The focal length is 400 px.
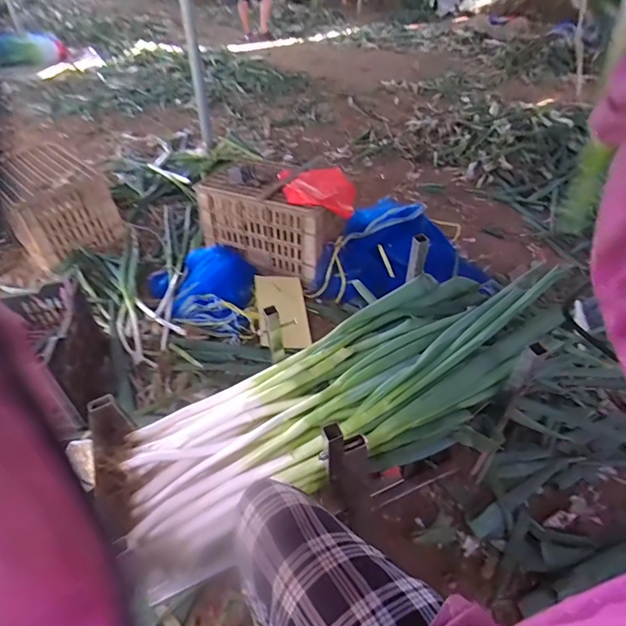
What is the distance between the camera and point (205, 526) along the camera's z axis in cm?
69.1

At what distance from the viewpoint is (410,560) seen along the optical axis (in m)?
0.854

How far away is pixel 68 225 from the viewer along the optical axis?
1.462 m

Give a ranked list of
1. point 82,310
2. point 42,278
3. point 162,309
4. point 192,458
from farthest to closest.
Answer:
point 42,278 > point 162,309 > point 82,310 > point 192,458

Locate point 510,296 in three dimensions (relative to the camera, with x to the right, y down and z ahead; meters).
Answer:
(0.362, -0.030, 0.727)

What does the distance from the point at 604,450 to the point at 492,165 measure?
1.578m

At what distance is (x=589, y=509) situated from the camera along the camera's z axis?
0.910 m

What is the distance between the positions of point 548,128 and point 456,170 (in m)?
0.567

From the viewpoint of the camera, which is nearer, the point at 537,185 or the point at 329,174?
the point at 329,174

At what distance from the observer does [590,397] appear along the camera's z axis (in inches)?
42.09

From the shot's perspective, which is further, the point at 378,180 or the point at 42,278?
the point at 378,180

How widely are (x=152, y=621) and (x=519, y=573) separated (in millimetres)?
729

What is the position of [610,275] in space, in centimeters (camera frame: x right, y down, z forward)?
(20.5, -2.6, 27.3)

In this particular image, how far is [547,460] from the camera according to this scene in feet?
3.182

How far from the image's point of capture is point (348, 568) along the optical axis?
0.420 m

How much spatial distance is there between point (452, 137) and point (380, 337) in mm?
2083

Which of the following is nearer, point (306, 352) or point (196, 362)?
point (306, 352)

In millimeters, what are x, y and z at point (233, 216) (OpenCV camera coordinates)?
(-279, -340, 1402)

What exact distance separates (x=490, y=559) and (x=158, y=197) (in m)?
1.915

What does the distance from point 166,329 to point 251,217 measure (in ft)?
1.550

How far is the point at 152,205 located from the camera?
183.8 cm

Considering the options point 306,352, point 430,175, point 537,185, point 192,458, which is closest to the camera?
point 192,458

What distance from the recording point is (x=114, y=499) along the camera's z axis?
641 mm
